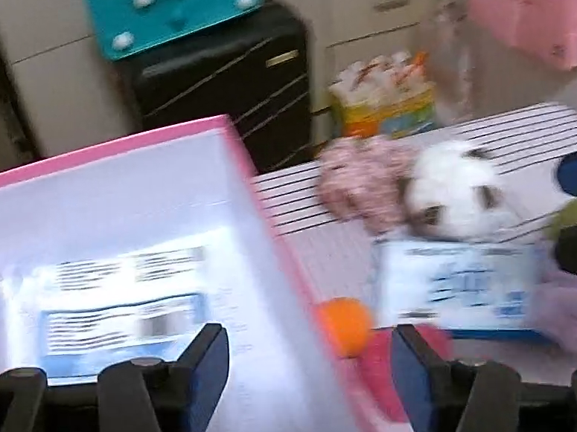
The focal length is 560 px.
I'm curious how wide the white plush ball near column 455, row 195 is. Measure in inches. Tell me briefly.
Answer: I'd estimate 3.1 inches.
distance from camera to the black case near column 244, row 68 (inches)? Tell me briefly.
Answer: It's 38.3 inches away.
